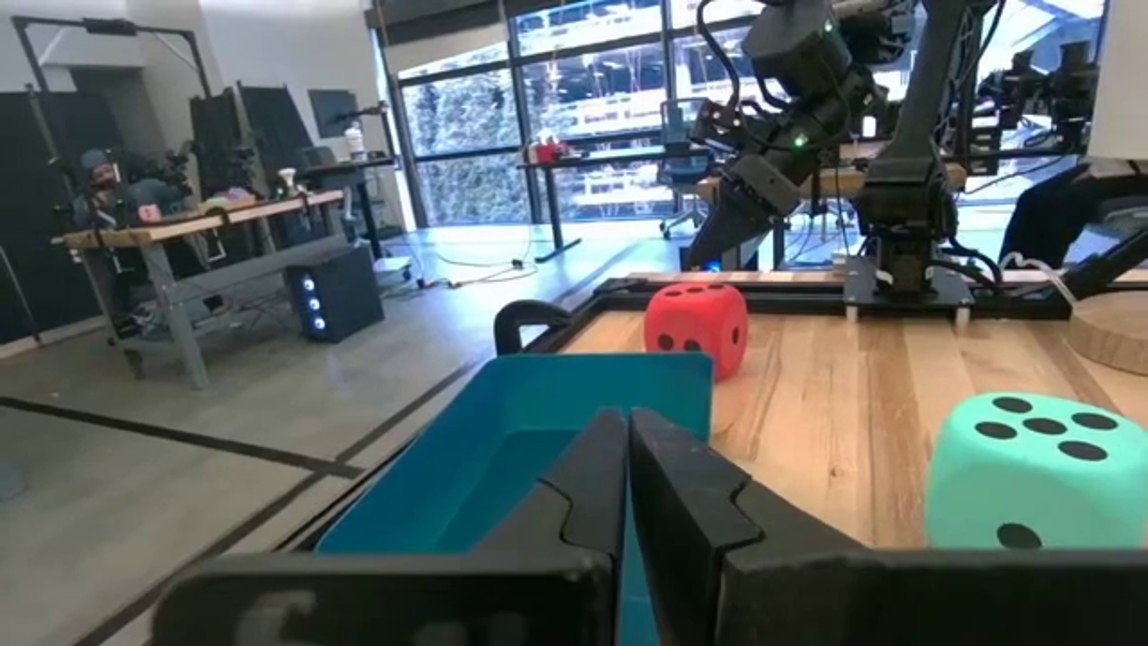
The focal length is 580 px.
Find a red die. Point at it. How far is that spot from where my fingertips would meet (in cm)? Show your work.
Where the fingertips would meet: pixel (631, 430), depth ≈ 11.0 cm
Red die: pixel (695, 313), depth ≈ 53.7 cm
Ahead = object depth - fingertip depth = 53.7 - 11.0 = 42.7 cm
Right of the fingertips ≈ 9.8 cm
Down from the fingertips ≈ -3.3 cm
Straight-line distance = sqrt(ahead^2 + right^2 + down^2) = sqrt(42.7^2 + 9.8^2 + (-3.3)^2) = 43.9 cm
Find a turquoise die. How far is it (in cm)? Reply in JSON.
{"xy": [1037, 467], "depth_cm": 25.9}
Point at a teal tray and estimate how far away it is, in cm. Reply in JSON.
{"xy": [456, 483], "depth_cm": 41.6}
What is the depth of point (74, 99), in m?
3.68
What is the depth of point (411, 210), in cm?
562.3
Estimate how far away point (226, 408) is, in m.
2.78
